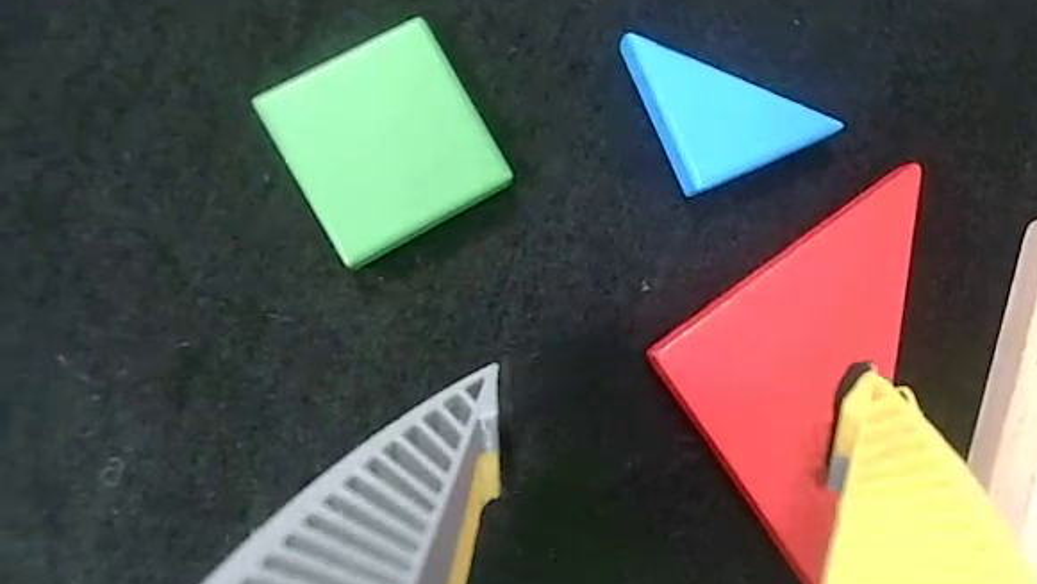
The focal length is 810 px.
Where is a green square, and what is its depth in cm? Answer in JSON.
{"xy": [381, 140], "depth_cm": 14.8}
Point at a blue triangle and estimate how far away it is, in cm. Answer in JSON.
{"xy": [729, 120], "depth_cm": 15.9}
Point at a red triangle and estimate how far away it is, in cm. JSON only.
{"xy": [793, 367], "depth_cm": 15.5}
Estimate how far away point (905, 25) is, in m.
0.175
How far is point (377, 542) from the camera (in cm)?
9.4
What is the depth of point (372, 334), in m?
0.155
